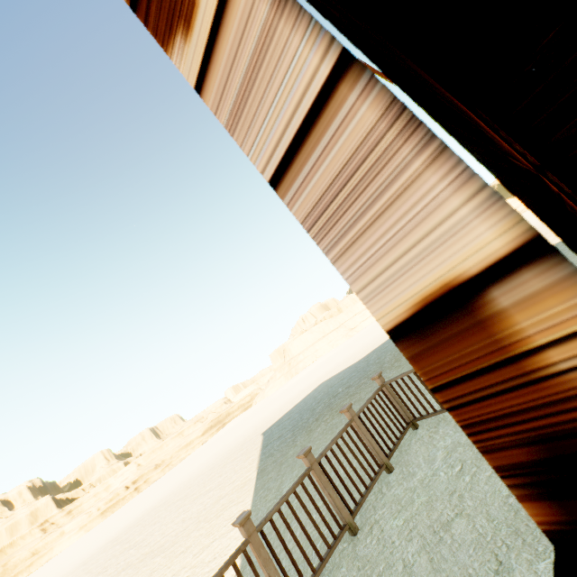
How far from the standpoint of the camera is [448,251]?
1.05 feet

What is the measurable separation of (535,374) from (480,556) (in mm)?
2892

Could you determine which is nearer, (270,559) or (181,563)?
(270,559)

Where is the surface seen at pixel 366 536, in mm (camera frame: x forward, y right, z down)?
(3146, 851, 2709)

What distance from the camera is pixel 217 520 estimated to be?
7.34 metres

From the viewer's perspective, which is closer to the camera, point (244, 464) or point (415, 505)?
point (415, 505)

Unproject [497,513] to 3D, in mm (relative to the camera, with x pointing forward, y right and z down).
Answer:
(2369, 1714, 1847)

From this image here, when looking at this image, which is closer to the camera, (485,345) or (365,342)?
(485,345)

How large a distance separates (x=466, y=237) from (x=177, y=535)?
1183 cm

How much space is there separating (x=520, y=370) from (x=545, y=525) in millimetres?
188

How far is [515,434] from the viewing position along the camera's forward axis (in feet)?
1.06

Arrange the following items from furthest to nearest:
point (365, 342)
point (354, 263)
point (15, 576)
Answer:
1. point (15, 576)
2. point (365, 342)
3. point (354, 263)

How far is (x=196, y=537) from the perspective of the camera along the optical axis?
717cm

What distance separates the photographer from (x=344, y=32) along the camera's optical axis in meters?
0.39

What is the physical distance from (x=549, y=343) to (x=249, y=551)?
20.1 feet

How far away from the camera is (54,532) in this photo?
65.6 m

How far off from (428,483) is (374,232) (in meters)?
3.98

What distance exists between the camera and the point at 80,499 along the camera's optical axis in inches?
3056

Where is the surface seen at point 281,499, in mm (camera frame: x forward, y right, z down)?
(3133, -73, 2286)

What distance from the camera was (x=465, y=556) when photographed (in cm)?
221

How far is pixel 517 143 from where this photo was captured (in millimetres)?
2961

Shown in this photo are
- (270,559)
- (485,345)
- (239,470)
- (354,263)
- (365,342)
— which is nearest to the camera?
(485,345)

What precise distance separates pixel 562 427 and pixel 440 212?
0.25 meters
